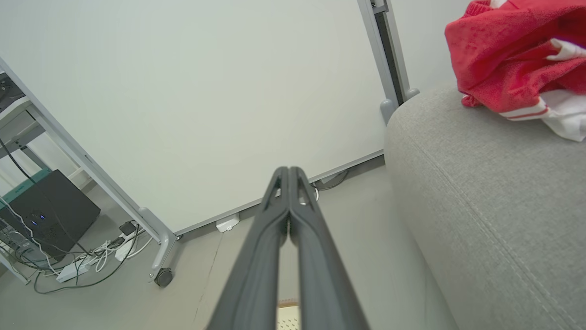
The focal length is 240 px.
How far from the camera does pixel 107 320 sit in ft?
2.803

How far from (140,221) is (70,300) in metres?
0.524

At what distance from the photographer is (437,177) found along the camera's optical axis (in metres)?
0.296

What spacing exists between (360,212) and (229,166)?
0.459m

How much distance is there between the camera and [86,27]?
59.5 centimetres

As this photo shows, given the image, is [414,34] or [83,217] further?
[83,217]

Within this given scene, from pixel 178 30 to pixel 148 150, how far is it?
15.59 inches

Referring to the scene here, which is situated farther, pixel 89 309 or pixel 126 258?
pixel 126 258

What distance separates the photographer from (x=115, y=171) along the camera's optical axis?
83.0cm

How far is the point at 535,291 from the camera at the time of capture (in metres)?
0.167

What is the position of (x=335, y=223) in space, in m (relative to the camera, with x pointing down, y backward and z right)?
(0.185, -0.762, 0.131)

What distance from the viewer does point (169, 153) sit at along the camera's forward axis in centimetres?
79.8

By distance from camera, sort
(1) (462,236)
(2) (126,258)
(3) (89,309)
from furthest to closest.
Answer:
(2) (126,258), (3) (89,309), (1) (462,236)

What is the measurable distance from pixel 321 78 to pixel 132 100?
0.561 metres

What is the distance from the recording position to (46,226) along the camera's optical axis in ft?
4.958

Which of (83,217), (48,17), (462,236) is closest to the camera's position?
(462,236)

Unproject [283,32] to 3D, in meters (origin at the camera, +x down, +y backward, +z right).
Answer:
(-0.345, -0.622, -0.026)

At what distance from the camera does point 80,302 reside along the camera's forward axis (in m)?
1.034

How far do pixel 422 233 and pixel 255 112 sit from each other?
1.811 ft

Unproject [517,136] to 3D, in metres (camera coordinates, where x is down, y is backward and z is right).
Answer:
(-0.030, -0.248, 0.237)

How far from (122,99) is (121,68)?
0.298ft

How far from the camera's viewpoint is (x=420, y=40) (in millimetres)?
641

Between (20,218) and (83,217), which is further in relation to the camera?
(83,217)
